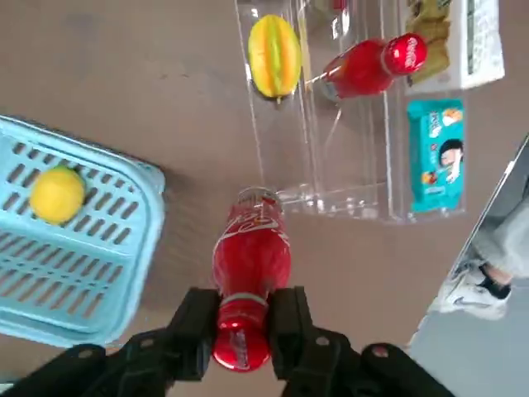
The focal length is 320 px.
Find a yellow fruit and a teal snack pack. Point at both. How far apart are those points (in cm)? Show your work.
Yellow fruit: at (58, 193), depth ~ 44.5 cm
Teal snack pack: at (436, 120), depth ~ 32.4 cm
Gap across the image ~ 47.1 cm
Depth gap = 44.5 - 32.4 = 12.1 cm
Straight-line distance = sqrt(gap across the image**2 + depth gap**2) = sqrt(47.1**2 + 12.1**2) = 48.6 cm
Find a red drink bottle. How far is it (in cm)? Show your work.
Position in the image: (366, 69)
Edges: (370, 39), (378, 92)
Apparent size = sqrt((378 - 370)**2 + (92 - 39)**2) = 54 px
Actual size ~ 4.7 cm
Depth = focal length * actual size / apparent size = 320 * 4.7 / 54 = 27.9 cm
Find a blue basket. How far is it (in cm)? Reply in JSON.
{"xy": [72, 276], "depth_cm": 45.1}
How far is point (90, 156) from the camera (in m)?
0.317
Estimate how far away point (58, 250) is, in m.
0.490
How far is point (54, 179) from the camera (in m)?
0.444
